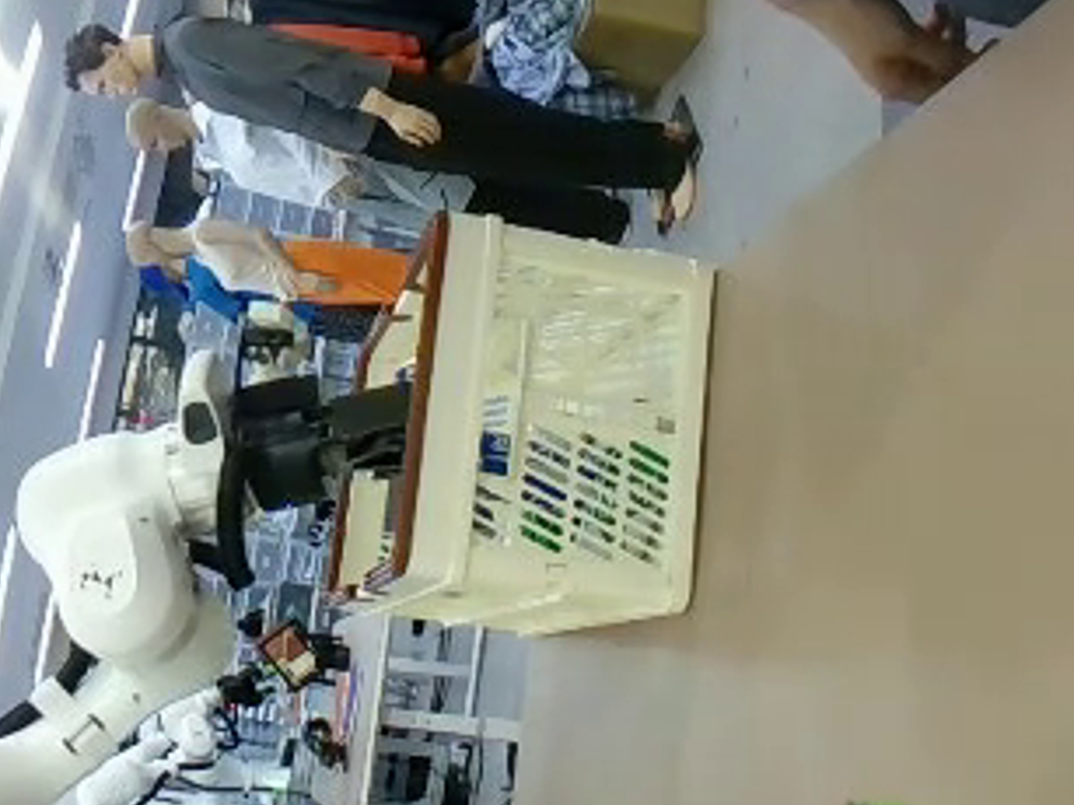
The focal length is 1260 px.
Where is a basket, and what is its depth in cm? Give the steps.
Position in the image: (554, 467)
Endpoints: (414, 412), (698, 455)
Apparent size = √((698 - 414)² + (455 - 412)²) = 287 px
Physical size ≈ 19.9 cm
Depth = focal length · physical size / apparent size = 1260 · 19.9 / 287 = 87.4 cm
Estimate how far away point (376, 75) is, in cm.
322.6
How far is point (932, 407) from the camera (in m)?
0.572
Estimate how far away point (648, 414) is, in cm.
84.7
